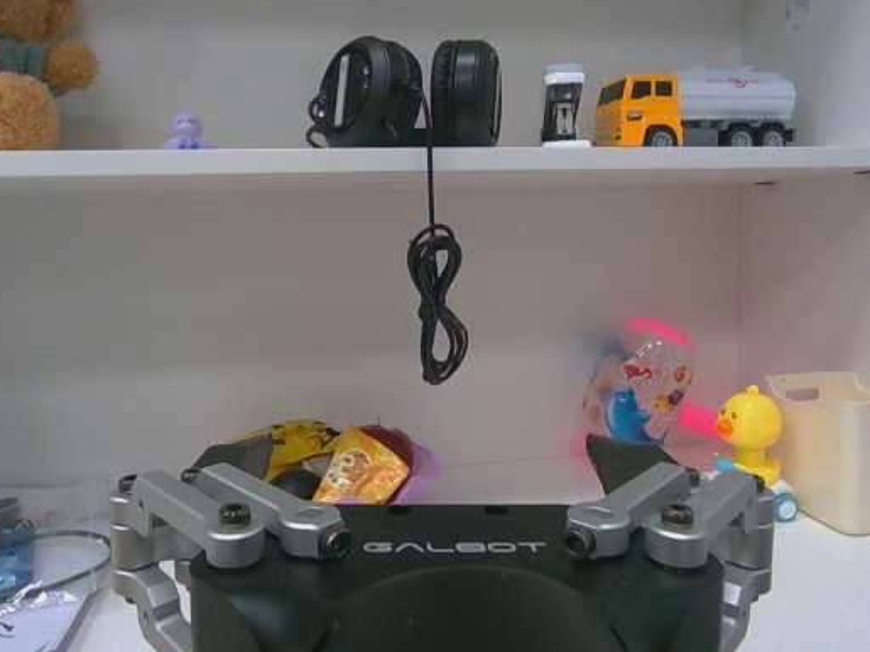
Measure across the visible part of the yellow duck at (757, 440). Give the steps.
Physical size ≈ 9.0 cm
Edge pixels: (736, 394), (776, 482)
Size in the image = sqrt((776 - 736)^2 + (482 - 394)^2) = 97 px
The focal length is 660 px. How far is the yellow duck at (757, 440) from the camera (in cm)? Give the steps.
Distance = focal length * physical size / size in the image = 660 * 9.0 / 97 = 61.2 cm
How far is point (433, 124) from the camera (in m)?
0.546
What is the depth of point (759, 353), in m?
0.805
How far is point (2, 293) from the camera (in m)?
0.686
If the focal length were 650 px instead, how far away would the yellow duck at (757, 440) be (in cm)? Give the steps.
Distance = focal length * physical size / size in the image = 650 * 9.0 / 97 = 60.3 cm
